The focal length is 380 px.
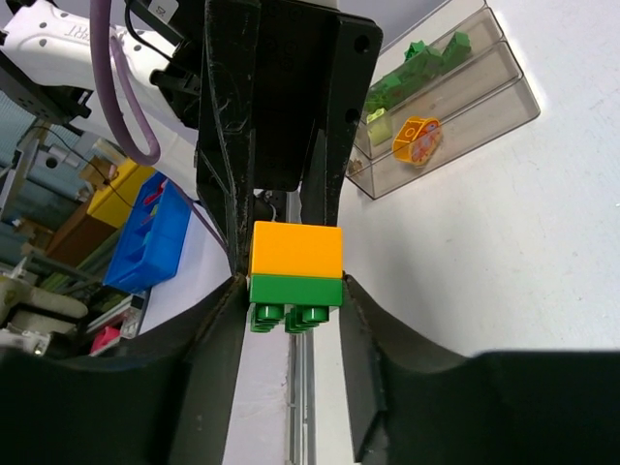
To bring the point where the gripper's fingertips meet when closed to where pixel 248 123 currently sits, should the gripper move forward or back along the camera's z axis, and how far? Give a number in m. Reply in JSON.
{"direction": "forward", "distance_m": 0.020}

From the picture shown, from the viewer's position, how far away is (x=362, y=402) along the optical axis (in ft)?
0.252

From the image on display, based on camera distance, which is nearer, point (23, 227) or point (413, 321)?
point (413, 321)

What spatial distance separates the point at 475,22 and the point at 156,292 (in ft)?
2.795

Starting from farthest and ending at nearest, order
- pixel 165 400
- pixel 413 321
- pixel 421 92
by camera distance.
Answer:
pixel 421 92
pixel 413 321
pixel 165 400

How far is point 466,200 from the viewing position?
17.06 inches

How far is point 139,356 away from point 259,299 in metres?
0.060

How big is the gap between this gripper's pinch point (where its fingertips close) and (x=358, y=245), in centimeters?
37.6

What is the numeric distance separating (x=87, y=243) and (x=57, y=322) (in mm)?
2554

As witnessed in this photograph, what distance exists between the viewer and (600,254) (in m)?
0.316

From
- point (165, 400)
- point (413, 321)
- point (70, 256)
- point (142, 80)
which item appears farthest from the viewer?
point (70, 256)

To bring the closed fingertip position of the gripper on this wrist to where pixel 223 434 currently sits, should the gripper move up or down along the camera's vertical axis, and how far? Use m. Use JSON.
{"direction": "down", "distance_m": 0.036}

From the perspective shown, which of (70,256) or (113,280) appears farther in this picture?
(70,256)

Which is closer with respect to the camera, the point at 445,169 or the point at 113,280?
the point at 445,169

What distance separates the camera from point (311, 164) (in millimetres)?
199

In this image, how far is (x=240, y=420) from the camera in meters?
0.512

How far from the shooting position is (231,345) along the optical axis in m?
0.109

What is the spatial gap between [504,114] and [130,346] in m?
0.491

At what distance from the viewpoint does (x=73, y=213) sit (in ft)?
14.557

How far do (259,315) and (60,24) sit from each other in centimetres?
37.2

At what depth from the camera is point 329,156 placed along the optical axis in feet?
0.581

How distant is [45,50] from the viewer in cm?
34.1

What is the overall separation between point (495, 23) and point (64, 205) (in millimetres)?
4976

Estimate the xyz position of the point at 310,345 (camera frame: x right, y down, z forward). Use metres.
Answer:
(0.000, 0.139, 0.493)

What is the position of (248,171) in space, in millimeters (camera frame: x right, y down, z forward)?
(-27, -29, 168)

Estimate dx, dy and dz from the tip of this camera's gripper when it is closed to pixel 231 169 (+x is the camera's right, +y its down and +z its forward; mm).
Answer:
(-29, -47, 18)

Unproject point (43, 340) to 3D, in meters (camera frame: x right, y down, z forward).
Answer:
(-0.723, 0.277, 1.015)
